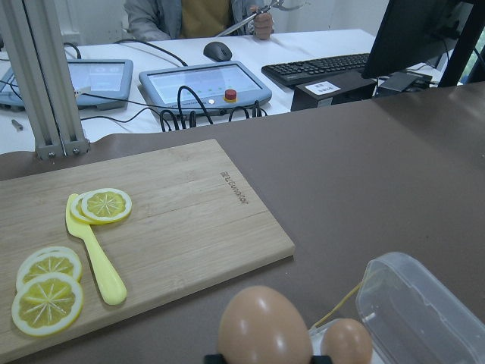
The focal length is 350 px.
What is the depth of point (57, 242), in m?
0.393
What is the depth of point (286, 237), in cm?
43.1
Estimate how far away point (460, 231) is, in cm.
49.0
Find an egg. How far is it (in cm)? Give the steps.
Position in the image: (261, 327)
Opposite edges: (220, 324), (305, 324)
Apparent span = 305 − 220 = 85 px
Actual span ≈ 3.7 cm
Distance = focal length × actual span / apparent span = 350 × 3.7 / 85 = 15.2 cm
